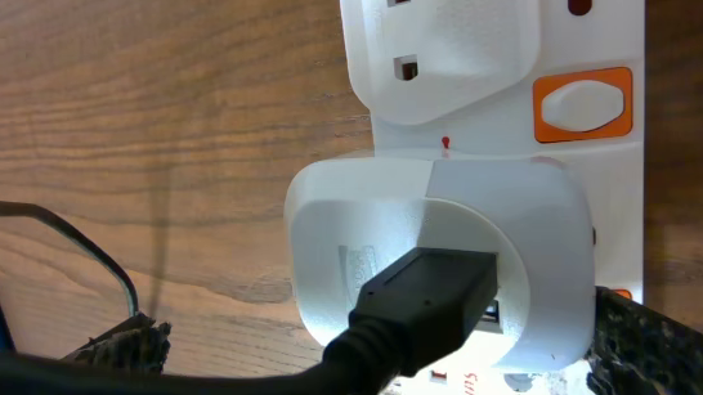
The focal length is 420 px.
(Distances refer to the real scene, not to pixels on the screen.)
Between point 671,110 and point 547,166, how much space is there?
0.176ft

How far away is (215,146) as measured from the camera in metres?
0.179

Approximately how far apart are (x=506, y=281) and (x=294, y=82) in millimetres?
109

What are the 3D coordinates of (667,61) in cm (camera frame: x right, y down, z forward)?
(8.0, -3.5, 10.4)

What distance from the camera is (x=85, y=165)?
223 millimetres

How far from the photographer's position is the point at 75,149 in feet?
0.735

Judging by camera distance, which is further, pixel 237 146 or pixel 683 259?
pixel 237 146

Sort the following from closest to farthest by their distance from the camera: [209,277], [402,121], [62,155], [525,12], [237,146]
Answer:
[525,12]
[402,121]
[237,146]
[209,277]
[62,155]

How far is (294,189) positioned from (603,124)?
0.239 ft

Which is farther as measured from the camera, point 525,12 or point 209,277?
point 209,277

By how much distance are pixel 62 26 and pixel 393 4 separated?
7.41 inches

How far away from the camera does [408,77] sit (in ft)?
0.357

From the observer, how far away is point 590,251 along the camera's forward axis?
0.076 metres

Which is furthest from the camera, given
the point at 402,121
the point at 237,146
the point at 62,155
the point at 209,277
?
the point at 62,155

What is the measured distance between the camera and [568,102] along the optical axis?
9.4 centimetres

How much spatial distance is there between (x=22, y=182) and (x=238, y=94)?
7.28 inches

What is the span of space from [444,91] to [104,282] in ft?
0.754

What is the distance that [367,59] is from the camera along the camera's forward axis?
108 mm

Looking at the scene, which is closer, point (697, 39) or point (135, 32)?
point (697, 39)

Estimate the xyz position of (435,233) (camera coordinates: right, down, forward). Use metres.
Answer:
(0.016, 0.007, 0.080)

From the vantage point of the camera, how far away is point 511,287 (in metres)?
0.076

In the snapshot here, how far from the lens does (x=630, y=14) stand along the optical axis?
8.8cm

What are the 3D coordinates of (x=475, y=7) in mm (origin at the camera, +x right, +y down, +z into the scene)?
(28, -43, 94)
